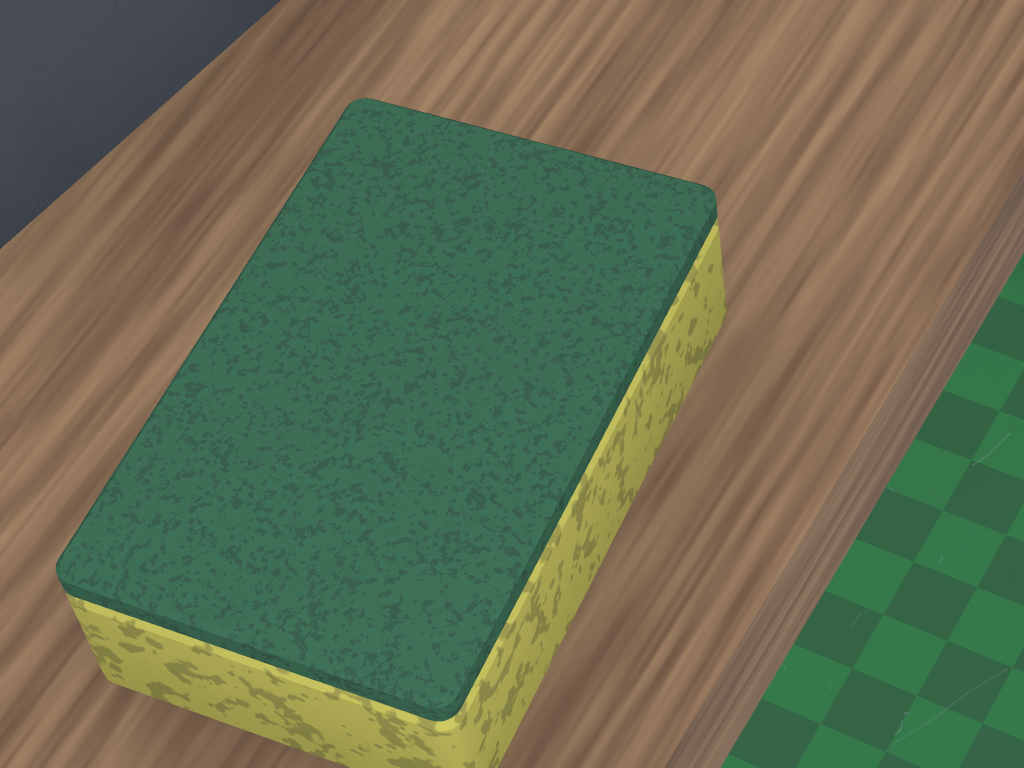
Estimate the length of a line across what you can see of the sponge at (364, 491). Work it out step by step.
True size ≈ 11.4 cm
Edge pixels: (244, 729), (541, 143)
Size in the image = √((541 − 244)² + (729 − 143)²) = 657 px
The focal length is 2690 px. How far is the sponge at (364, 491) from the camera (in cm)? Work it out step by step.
Distance from the camera = focal length × true size / size in the image = 2690 × 11.4 / 657 = 46.7 cm
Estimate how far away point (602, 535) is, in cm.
45.2
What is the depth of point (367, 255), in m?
0.461
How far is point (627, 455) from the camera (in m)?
0.453
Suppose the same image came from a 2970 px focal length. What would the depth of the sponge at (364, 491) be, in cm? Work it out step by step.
Distance from the camera = focal length × true size / size in the image = 2970 × 11.4 / 657 = 51.5 cm
